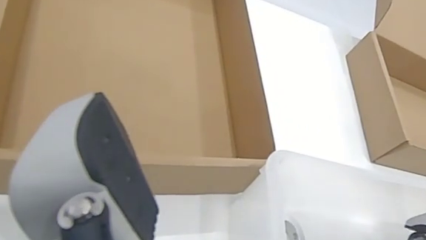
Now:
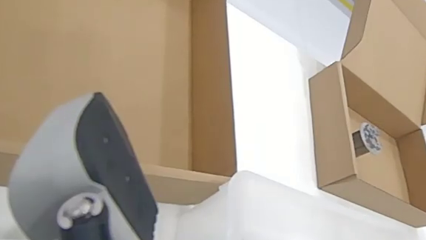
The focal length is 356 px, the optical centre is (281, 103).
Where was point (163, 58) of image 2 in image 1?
[192, 58]
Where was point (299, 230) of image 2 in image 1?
[355, 207]
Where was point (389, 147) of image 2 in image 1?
out of view
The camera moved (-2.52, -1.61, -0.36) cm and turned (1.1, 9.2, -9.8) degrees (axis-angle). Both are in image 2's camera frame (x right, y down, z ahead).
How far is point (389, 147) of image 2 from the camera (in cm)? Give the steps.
Match in image 1: out of view, so can't triangulate
Depth ≈ 76.8 cm
